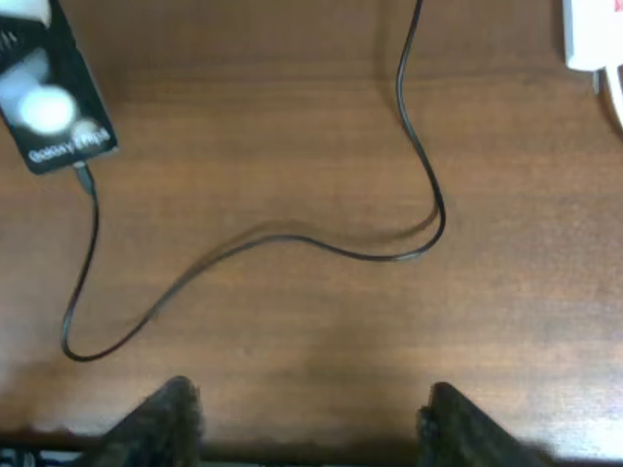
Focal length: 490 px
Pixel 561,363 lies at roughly 0.399 meters from the camera.
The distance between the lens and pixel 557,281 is 0.406 meters.
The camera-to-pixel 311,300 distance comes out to 0.437 meters.
